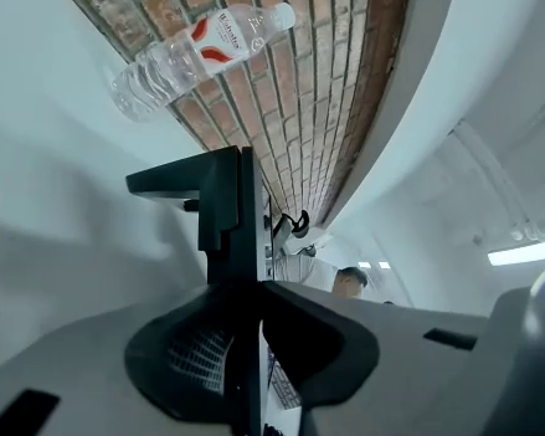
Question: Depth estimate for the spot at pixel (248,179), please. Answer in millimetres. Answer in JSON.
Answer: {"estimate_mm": 109}

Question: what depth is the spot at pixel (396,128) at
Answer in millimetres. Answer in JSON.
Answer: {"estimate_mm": 646}

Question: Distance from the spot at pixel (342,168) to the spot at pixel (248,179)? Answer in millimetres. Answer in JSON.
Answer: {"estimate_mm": 1207}

